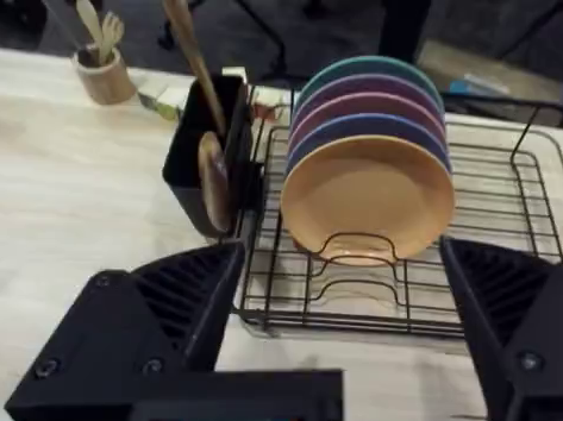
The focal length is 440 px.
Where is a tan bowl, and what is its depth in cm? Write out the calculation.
Pixel: (366, 199)
Endpoints: (281, 200), (454, 200)
Apparent size = 454 - 281 = 173 px
Real size ≈ 17.4 cm
Depth = focal length * real size / apparent size = 440 * 17.4 / 173 = 44.3 cm
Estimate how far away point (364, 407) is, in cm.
42.7
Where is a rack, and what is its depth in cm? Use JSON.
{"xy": [545, 226], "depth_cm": 56.9}
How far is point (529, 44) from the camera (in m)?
2.31
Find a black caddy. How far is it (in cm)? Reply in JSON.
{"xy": [186, 152], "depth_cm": 43.9}
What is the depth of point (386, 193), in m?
0.45
